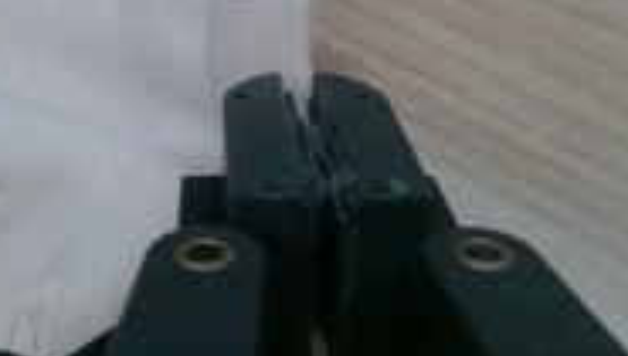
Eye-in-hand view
Prompt: i need the depth for the spot at pixel (x=18, y=150)
I need it in inches. Tell me briefly.
Response: Roughly 4.7in.

Prompt: Okay, the spot at pixel (x=317, y=303) versus the spot at pixel (x=429, y=1): which one's closer to the camera? Tell me briefly.
Response: The spot at pixel (x=317, y=303), by the look of it.

Prompt: What's the camera's distance to the spot at pixel (x=392, y=45)? I need it in inches. Tell me briefly.
Response: 5.5in, roughly.

Prompt: Guess how far the spot at pixel (x=198, y=198) is from the lens. I need it in inches. Tell me briefly.
Response: Depth: 3.4in.

